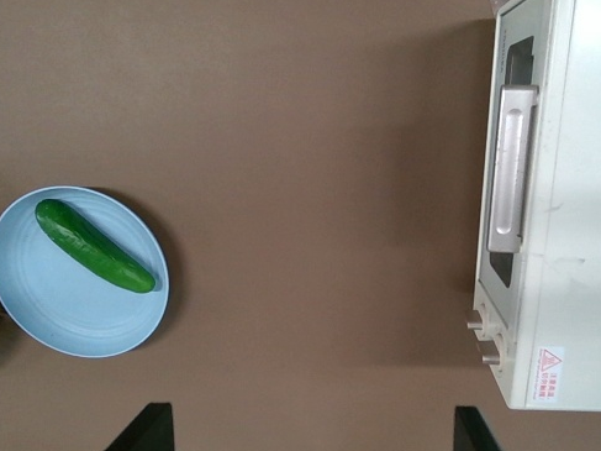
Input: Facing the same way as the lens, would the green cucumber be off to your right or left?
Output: left
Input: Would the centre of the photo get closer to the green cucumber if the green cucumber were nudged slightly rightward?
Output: yes
